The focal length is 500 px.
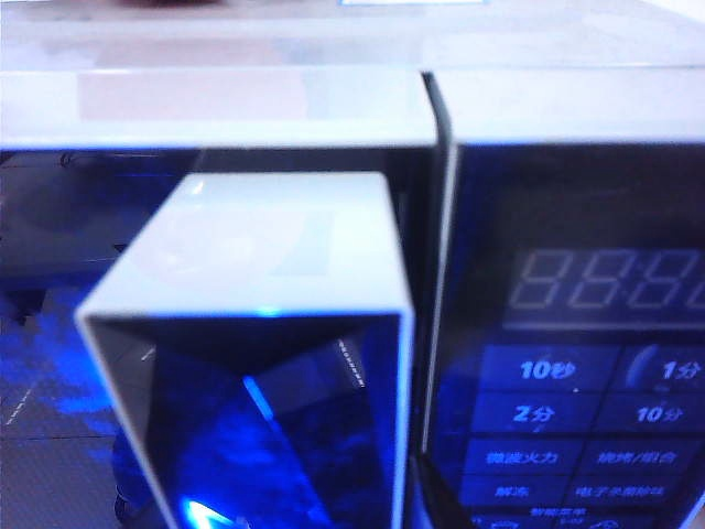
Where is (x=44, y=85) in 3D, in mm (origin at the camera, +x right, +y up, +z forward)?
(-55, 31, 88)

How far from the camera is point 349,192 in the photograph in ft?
0.225

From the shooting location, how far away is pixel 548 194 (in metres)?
0.080

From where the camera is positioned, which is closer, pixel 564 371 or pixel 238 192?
pixel 238 192

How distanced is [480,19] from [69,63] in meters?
0.098

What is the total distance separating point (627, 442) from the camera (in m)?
0.117

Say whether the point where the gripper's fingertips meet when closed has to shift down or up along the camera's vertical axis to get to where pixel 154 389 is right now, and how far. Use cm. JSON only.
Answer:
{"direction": "up", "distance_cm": 2.3}

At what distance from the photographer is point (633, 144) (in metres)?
0.075

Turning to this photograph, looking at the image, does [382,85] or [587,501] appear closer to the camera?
[382,85]

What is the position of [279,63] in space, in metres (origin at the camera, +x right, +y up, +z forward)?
(-0.016, 0.039, 0.099)

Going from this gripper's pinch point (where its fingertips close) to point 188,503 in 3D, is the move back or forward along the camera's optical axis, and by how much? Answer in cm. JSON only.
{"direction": "back", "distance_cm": 2.5}

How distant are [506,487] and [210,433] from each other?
9.4 centimetres

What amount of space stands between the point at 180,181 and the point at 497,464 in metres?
0.097

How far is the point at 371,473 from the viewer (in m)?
0.067

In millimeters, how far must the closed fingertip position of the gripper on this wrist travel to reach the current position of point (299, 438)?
37

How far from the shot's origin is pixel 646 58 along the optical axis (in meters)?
0.101

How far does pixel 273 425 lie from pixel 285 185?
0.106 ft

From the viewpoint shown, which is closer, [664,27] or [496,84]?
[496,84]

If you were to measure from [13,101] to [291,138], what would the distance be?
0.049 metres

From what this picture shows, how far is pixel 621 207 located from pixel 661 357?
39 mm

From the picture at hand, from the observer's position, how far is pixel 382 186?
71 millimetres

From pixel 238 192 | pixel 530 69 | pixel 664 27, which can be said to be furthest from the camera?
pixel 664 27

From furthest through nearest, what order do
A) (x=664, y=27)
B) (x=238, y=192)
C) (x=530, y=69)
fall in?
1. (x=664, y=27)
2. (x=530, y=69)
3. (x=238, y=192)

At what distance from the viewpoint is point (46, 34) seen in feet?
0.400

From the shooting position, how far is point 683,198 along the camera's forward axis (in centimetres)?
8.1

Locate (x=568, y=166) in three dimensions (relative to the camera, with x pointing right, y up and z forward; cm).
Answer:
(3.2, 1.5, 7.7)

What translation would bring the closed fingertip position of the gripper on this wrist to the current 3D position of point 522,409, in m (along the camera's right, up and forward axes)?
(0.045, 0.005, 0.015)
